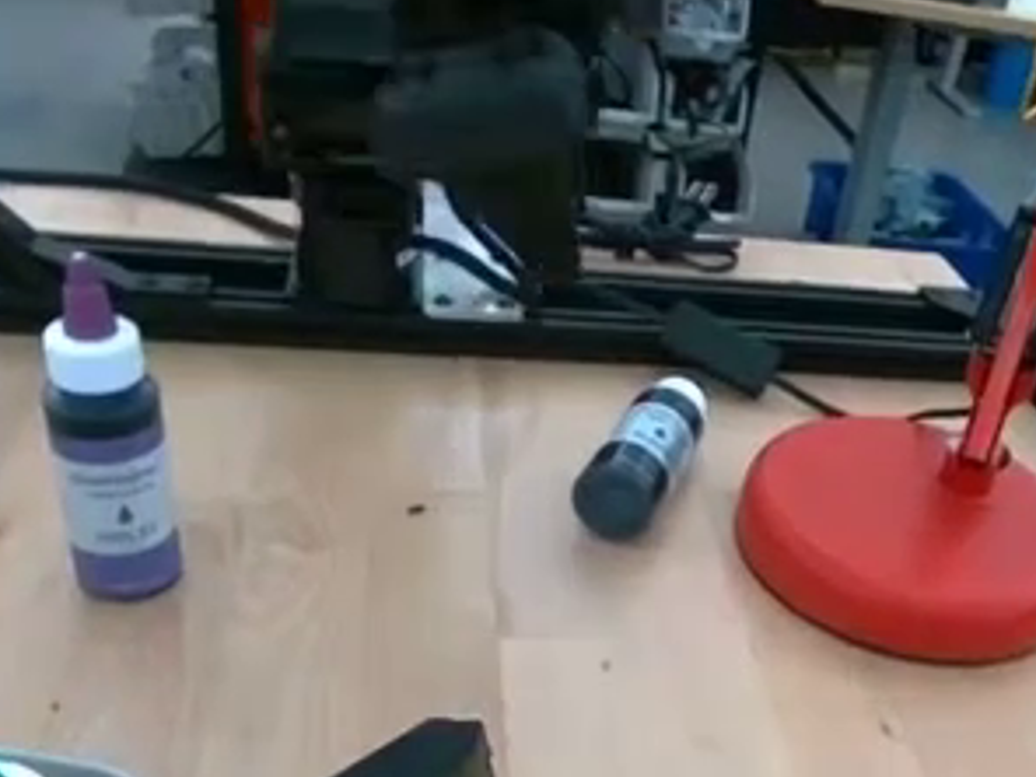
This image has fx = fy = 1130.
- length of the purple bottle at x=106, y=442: 115 millimetres
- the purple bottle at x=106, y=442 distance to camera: 350 millimetres
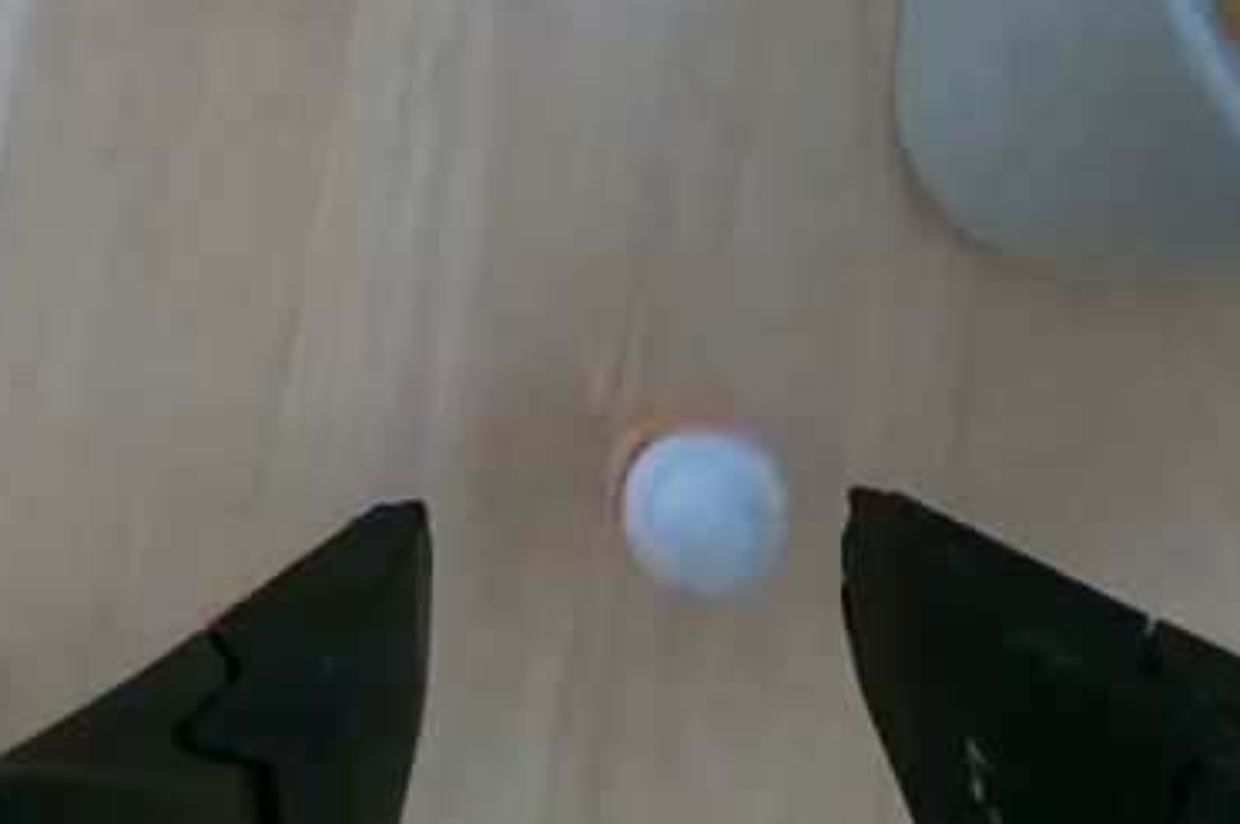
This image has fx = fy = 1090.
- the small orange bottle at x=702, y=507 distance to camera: 117 millimetres
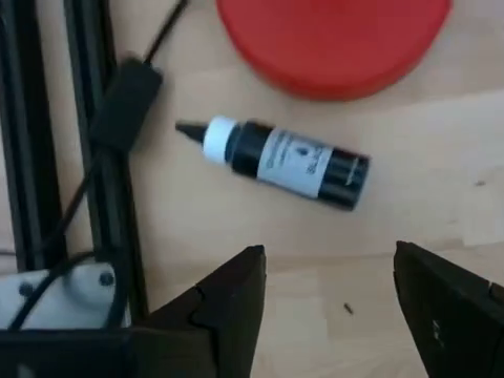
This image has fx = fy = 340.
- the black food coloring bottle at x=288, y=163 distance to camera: 186 millimetres
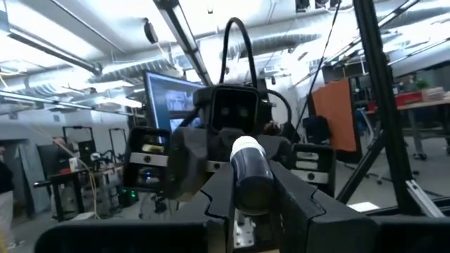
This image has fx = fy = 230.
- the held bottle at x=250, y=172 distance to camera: 88 millimetres
